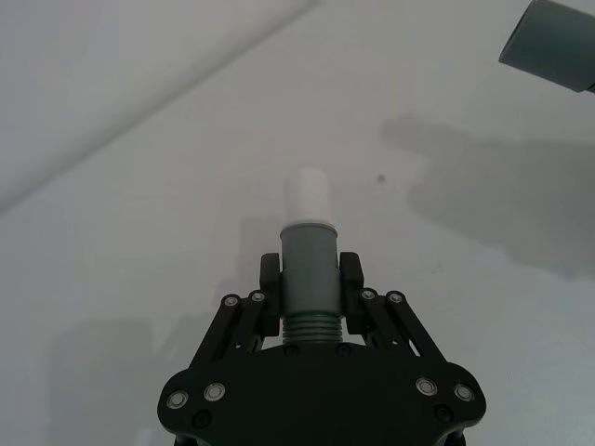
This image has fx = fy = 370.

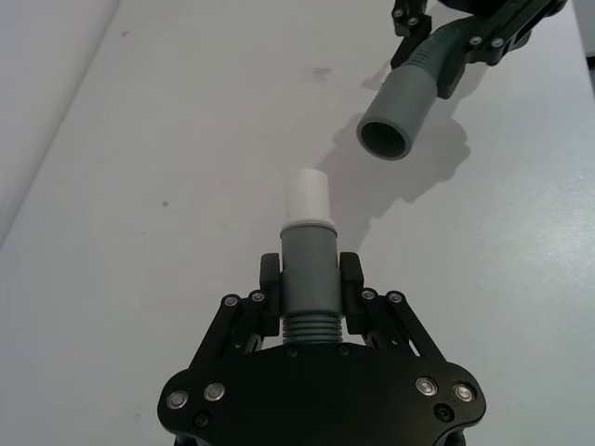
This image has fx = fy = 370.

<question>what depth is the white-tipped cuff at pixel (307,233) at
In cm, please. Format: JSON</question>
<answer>{"estimate_cm": 14.4}</answer>
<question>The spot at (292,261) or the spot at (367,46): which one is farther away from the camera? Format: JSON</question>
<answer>{"estimate": "spot at (367,46)"}</answer>
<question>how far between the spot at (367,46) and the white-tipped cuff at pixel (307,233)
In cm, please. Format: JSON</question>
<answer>{"estimate_cm": 27.6}</answer>
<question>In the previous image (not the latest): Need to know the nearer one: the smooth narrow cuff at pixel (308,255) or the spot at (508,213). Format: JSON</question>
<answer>{"estimate": "smooth narrow cuff at pixel (308,255)"}</answer>
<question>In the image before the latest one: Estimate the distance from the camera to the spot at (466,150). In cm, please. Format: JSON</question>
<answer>{"estimate_cm": 21.8}</answer>
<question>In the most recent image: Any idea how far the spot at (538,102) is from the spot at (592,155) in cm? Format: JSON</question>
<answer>{"estimate_cm": 5.8}</answer>
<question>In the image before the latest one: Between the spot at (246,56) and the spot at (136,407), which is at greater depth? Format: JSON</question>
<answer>{"estimate": "spot at (246,56)"}</answer>
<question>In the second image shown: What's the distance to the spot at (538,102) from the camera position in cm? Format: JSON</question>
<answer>{"estimate_cm": 28.0}</answer>
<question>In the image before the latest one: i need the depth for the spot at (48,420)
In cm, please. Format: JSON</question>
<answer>{"estimate_cm": 15.7}</answer>
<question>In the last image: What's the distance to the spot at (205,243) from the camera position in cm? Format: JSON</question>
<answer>{"estimate_cm": 25.6}</answer>
